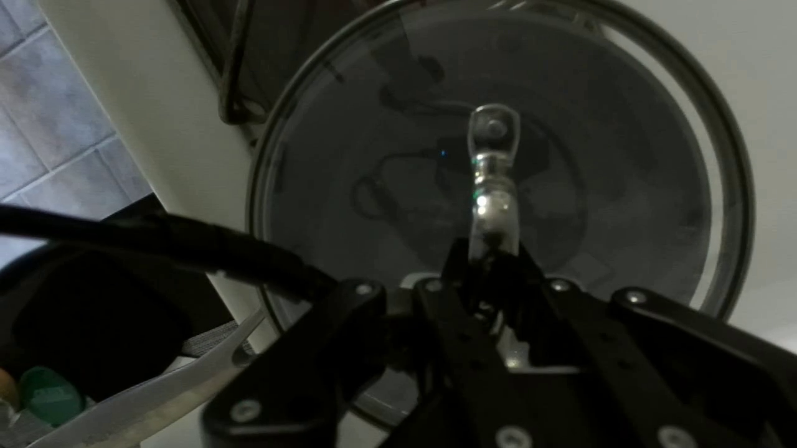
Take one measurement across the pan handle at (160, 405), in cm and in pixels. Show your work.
Actual span ≈ 2.3 cm
Edge pixels: (146, 381), (171, 423)
Span in pixels = √((171 − 146)² + (423 − 381)²) = 49 px
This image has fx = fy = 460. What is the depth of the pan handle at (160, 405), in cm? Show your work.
Depth = focal length × actual span ÷ span in pixels = 460 × 2.3 ÷ 49 = 21.6 cm
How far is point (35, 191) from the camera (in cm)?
129.0
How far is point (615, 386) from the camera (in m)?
0.082
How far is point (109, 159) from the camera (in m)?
1.240
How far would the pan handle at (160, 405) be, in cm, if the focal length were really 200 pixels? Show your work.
Depth = focal length × actual span ÷ span in pixels = 200 × 2.3 ÷ 49 = 9.4 cm
